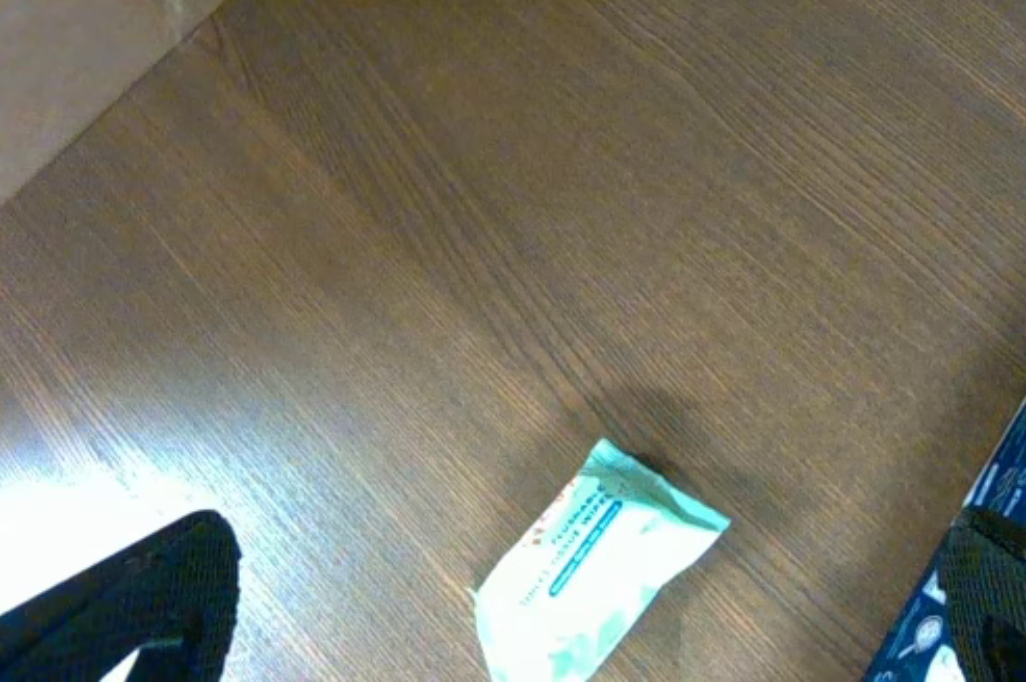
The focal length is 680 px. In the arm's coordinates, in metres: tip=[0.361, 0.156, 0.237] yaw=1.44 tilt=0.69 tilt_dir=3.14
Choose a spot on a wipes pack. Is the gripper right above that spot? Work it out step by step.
Wipes pack: at (621, 533)
Spot straight below the gripper: (664, 492)
Gap right in the picture ≈ -0.018 m
Gap up in the picture ≈ -0.016 m
Picture right, in the arm's axes = (cos(yaw), sin(yaw)) = (cos(1.44), sin(1.44)) = (0.130, 0.991)
Picture up, in the arm's axes = (-sin(yaw), cos(yaw)) = (-0.991, 0.130)
Move = gap right × picture right + gap up × picture up = -0.018 × (0.130, 0.991) + (-0.016) × (-0.991, 0.130) = (0.014, -0.020) m
Goal = tip + move = (0.361, 0.156) + (0.014, -0.020) = (0.375, 0.136) m
Distance to move = √(0.014² + (-0.020)²) = 0.024 m
Lined up (within 0.02 m)? 0.024 ≥ 0.02, so no
